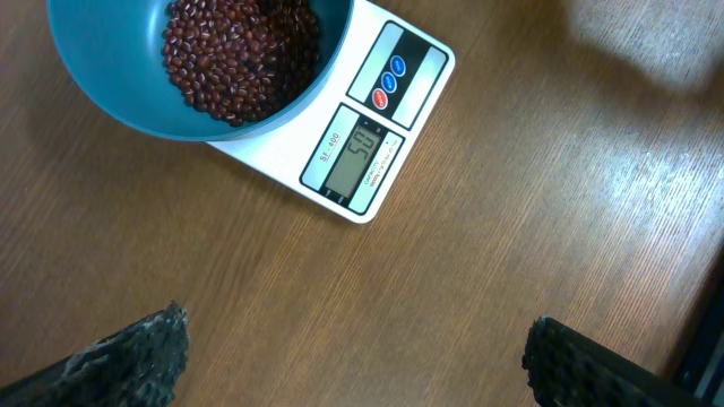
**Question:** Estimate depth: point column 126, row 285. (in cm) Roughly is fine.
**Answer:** 29 centimetres

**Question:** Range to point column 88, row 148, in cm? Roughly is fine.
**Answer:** 30 centimetres

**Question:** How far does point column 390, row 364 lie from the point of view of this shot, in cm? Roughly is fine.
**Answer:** 28 centimetres

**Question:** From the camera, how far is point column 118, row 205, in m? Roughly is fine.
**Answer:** 0.29 metres

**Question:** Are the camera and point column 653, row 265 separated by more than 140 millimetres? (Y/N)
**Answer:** Y

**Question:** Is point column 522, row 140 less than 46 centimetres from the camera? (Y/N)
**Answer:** Y

